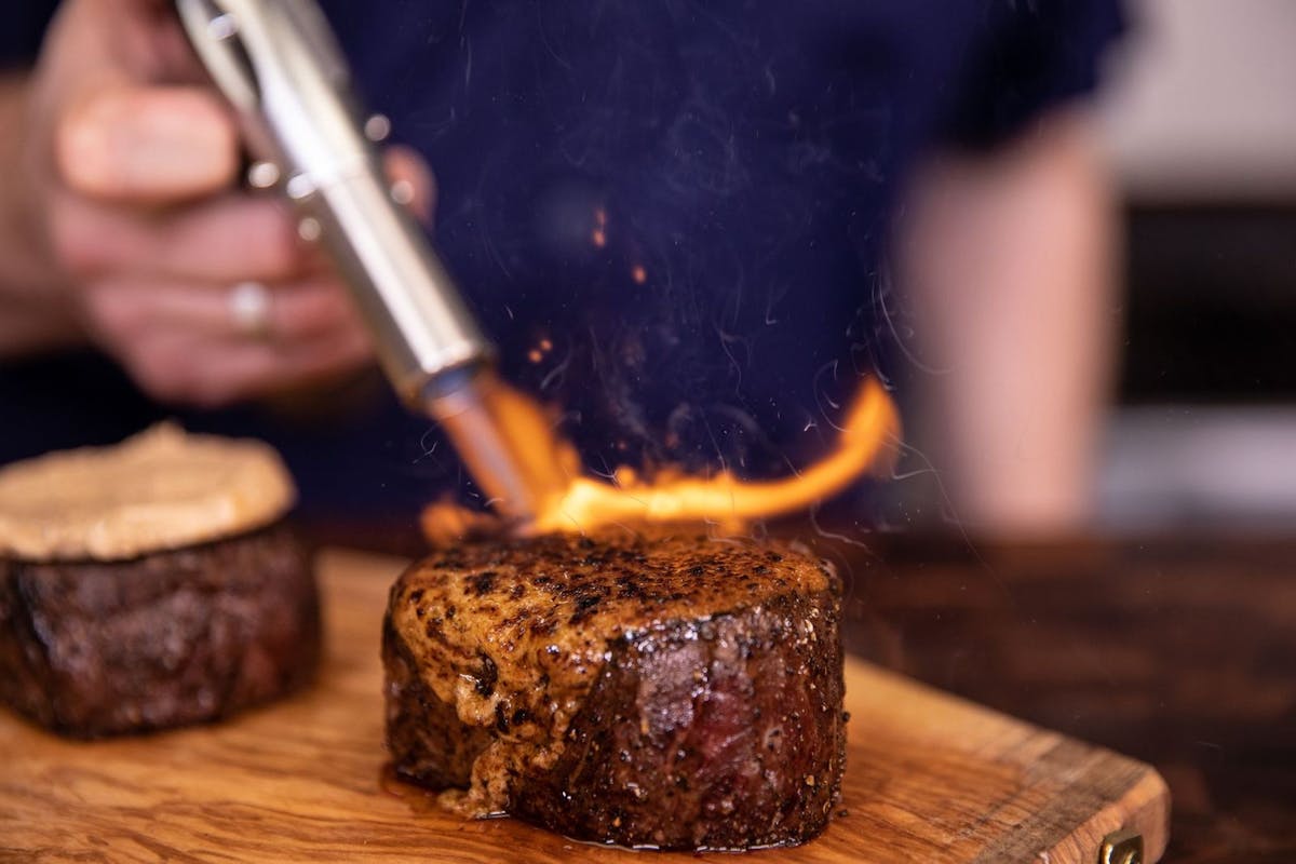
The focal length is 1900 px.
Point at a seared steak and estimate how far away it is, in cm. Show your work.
Location: (621, 689)
Opposite edges: (383, 658), (842, 716)
Size in pixels = sqrt((842 - 383)^2 + (716 - 658)^2) = 463 px
Actual size ≈ 8.0 cm
Distance from the camera = focal length * actual size / size in pixels = 1900 * 8.0 / 463 = 32.8 cm
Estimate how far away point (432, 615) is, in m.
0.339
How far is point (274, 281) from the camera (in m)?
0.465
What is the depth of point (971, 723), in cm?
37.3
